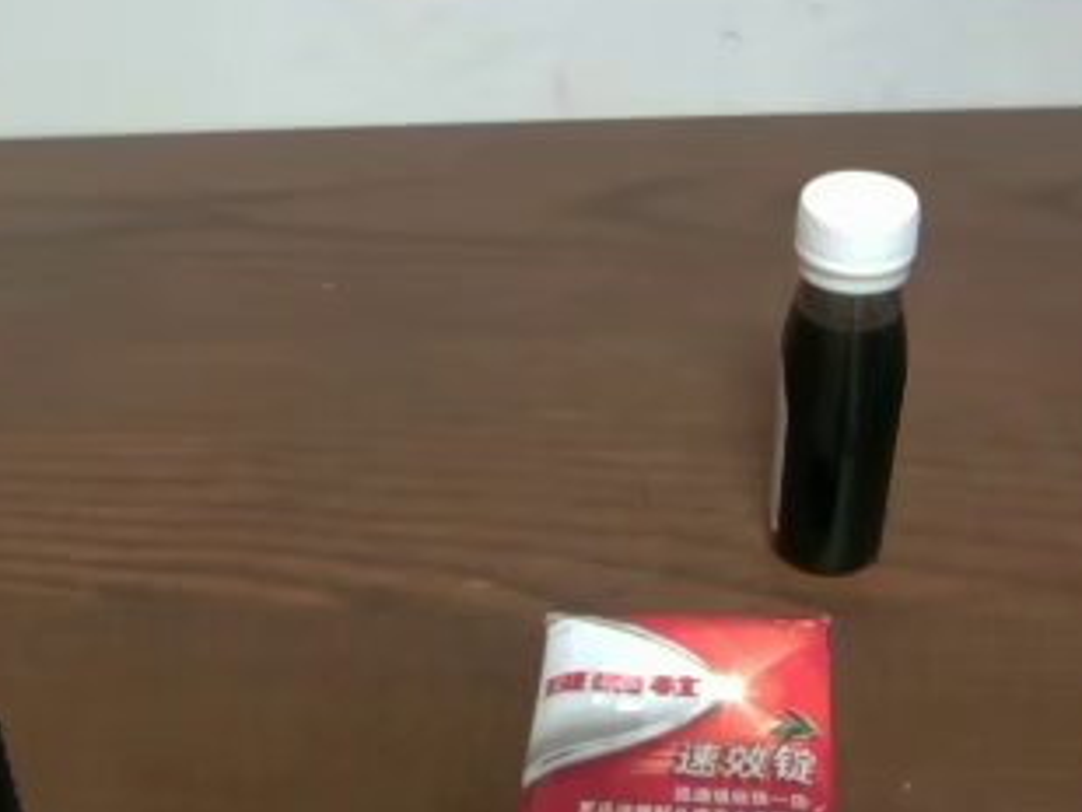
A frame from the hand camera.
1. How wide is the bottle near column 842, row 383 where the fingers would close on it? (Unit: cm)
The bottle near column 842, row 383: about 3.1cm.
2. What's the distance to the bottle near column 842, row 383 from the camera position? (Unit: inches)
Around 11.6in.
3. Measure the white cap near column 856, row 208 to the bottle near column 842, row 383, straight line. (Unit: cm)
They're about 4.8cm apart.
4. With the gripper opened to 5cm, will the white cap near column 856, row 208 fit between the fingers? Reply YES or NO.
YES
